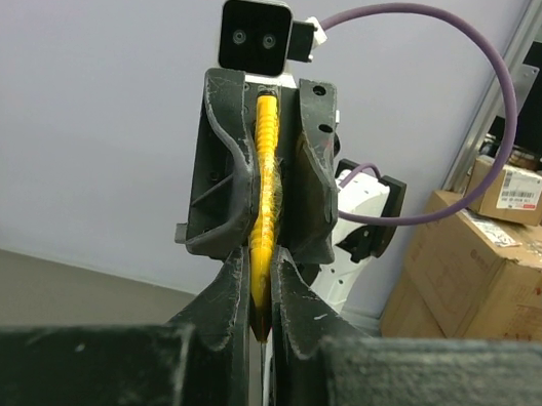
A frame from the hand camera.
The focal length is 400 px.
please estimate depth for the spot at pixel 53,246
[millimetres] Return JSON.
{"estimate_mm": 952}

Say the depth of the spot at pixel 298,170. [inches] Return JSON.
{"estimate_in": 7.4}

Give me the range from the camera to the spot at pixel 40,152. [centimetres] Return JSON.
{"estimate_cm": 85.6}

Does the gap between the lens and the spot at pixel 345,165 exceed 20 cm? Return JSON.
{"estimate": true}

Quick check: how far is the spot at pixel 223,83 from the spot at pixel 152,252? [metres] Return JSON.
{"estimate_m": 0.794}

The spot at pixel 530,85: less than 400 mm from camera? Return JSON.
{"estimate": false}

